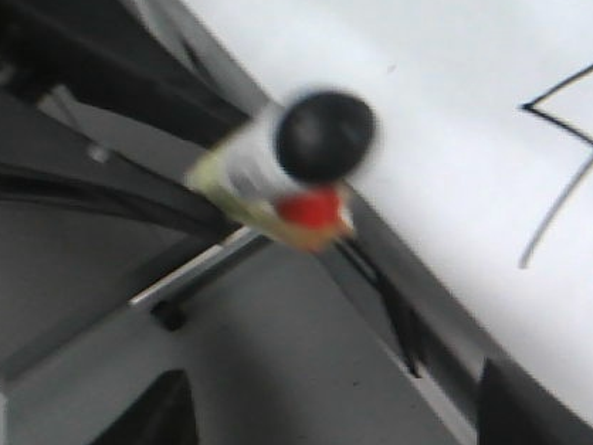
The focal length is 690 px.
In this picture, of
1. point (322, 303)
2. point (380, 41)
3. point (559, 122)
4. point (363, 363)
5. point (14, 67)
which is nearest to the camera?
point (14, 67)

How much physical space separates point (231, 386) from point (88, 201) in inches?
45.90

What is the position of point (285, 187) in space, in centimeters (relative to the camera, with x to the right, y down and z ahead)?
(-0.2, -0.8, 15.5)

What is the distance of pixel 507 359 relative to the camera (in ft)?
0.956

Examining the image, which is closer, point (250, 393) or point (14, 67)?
point (14, 67)

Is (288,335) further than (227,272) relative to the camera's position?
No

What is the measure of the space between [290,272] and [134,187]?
48.27 inches

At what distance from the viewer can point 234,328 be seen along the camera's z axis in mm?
1369

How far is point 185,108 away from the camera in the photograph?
0.586 feet

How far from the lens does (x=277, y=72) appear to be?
0.424 meters

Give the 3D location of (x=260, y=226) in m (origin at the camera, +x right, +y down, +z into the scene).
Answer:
(-0.009, 0.001, 0.179)

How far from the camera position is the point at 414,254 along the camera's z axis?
33.3 cm

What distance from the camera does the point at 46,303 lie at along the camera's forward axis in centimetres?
136.0

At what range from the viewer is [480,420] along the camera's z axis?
0.366 ft

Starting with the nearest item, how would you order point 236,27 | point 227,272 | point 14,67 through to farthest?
point 14,67 < point 236,27 < point 227,272

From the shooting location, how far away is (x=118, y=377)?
138.5cm

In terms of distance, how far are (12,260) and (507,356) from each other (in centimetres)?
115.1

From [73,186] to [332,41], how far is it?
23.7cm

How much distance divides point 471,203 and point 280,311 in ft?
3.519

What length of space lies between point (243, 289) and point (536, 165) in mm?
1163

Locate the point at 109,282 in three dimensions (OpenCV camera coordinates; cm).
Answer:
(-36.4, 11.8, 138.7)

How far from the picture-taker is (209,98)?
0.176 m

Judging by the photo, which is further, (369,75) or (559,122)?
(369,75)
